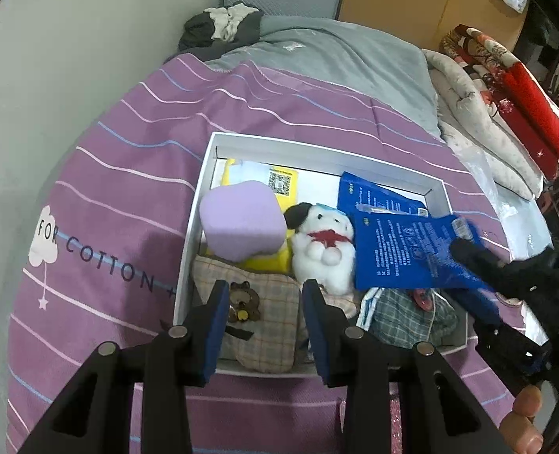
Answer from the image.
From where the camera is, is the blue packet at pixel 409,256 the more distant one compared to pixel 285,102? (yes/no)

No.

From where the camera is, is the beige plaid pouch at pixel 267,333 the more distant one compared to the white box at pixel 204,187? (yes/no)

No.

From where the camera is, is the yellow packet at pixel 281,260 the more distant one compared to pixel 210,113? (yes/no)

No.

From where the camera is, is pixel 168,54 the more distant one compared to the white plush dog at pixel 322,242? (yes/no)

Yes.

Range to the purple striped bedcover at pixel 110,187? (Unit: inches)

That's 6.8 in.

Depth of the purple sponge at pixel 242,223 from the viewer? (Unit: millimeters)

Close to 177 mm.

